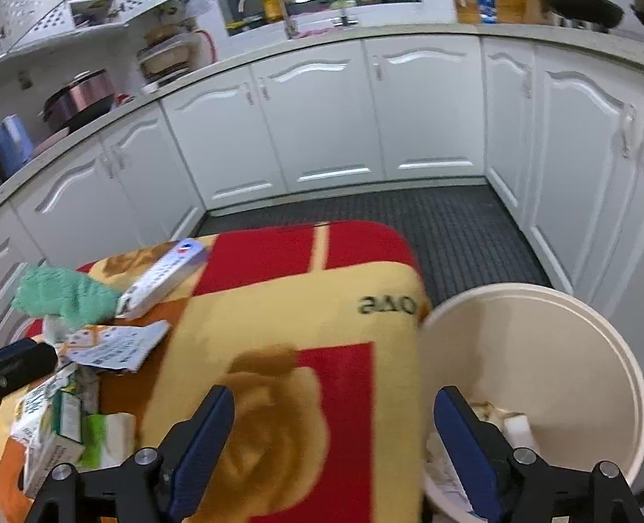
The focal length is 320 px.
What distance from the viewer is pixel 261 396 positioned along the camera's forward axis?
0.666 feet

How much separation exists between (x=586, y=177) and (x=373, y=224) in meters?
0.60

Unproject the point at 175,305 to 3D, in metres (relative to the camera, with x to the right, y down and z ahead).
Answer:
(-0.150, 0.041, 0.304)

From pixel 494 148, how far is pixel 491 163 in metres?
0.09

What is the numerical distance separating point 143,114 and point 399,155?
1123 mm

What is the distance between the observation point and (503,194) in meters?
1.11

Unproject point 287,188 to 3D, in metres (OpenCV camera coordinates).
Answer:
(-0.165, -0.351, 1.498)

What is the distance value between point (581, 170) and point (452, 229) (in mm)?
614

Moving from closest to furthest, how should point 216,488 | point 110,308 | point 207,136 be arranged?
point 216,488 → point 110,308 → point 207,136

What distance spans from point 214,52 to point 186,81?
1.900 ft

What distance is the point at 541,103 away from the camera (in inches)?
25.97

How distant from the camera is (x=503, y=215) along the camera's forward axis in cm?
114.3

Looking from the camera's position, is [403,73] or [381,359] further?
[403,73]

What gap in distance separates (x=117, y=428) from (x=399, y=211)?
126.1 cm

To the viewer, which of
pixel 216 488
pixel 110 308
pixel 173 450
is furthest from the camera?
pixel 110 308

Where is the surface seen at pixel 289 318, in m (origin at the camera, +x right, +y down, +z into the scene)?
(-0.026, 0.045, 0.254)

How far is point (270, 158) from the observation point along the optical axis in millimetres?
1410

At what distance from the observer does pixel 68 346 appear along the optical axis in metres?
0.22

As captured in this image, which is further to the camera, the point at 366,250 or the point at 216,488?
the point at 366,250

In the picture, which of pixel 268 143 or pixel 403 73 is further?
pixel 268 143

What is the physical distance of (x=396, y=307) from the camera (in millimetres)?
240

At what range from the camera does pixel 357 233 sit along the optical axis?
0.33 metres

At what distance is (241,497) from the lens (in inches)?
5.86
